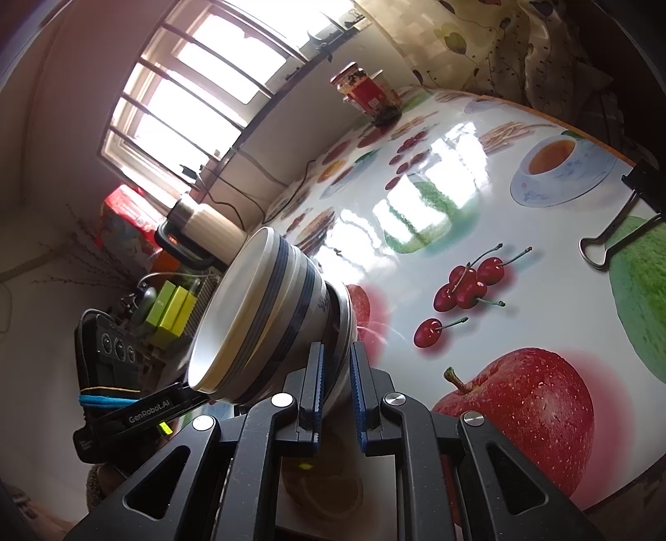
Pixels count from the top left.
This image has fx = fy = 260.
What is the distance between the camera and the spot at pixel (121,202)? 63 centimeters
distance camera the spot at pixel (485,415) 9 centimeters
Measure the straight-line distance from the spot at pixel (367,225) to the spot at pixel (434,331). 15 centimeters
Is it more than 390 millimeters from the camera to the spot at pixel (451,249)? no
